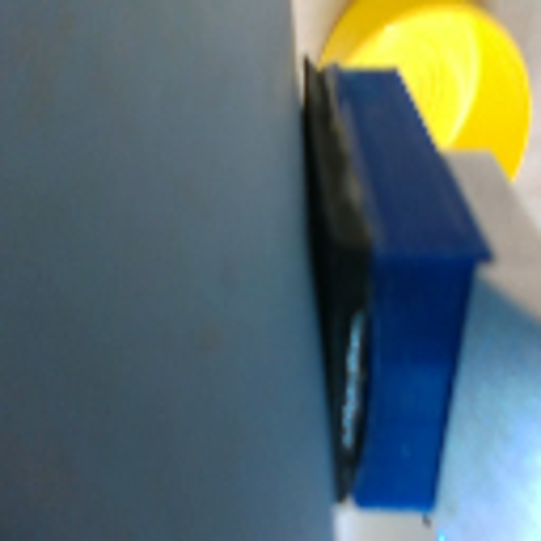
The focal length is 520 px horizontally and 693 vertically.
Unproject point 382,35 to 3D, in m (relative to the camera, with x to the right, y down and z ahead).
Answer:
(0.058, -0.091, 0.274)

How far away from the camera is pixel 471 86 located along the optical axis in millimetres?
293

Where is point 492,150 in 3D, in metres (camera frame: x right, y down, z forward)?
(0.126, -0.051, 0.299)

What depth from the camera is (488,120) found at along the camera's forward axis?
0.972 ft

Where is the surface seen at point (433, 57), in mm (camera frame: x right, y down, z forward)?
(87, -86, 283)

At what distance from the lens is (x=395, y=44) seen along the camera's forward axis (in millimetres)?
277

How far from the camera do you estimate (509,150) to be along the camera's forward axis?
297 millimetres

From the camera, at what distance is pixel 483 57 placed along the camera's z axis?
0.28 m

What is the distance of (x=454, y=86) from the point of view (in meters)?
0.29

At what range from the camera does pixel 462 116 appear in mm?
302

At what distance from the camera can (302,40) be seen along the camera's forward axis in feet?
0.89

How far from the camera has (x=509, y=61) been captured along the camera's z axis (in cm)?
27.1
